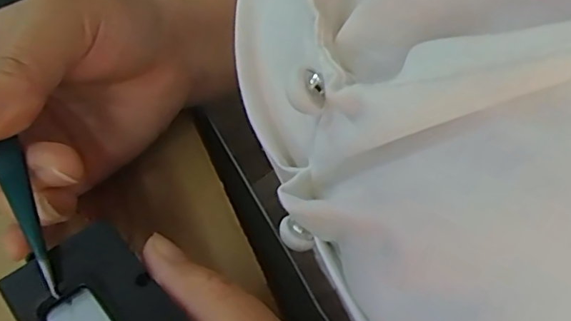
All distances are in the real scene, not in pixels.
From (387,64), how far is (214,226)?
0.393ft

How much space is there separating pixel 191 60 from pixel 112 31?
0.05 meters

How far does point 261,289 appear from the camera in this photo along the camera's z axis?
0.631ft

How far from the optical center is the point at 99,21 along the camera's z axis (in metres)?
0.18

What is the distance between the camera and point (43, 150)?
6.11 inches

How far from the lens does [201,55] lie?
0.775 ft

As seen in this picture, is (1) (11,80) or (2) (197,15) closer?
(1) (11,80)

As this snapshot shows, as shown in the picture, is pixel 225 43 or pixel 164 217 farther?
pixel 225 43

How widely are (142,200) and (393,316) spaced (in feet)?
0.43

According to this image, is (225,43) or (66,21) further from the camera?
(225,43)

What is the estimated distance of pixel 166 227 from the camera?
0.697ft

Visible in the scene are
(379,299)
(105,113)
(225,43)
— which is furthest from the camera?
(225,43)

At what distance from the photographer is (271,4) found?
0.485ft

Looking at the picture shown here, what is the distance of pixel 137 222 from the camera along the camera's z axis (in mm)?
214

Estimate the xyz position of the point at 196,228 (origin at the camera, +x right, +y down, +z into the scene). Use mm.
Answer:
(-35, 27, 212)

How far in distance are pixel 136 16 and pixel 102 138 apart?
0.05m

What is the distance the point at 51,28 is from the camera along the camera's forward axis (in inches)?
6.70

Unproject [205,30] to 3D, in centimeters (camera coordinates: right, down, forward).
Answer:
(-3.5, -5.8, 23.5)

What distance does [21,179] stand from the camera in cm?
14.8

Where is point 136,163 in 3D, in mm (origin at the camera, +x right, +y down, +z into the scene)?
(-64, 1, 232)

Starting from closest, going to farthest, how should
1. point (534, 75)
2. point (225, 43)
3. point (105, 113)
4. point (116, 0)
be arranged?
point (534, 75), point (116, 0), point (105, 113), point (225, 43)

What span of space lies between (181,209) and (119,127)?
4.2 centimetres

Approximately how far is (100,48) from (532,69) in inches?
5.91
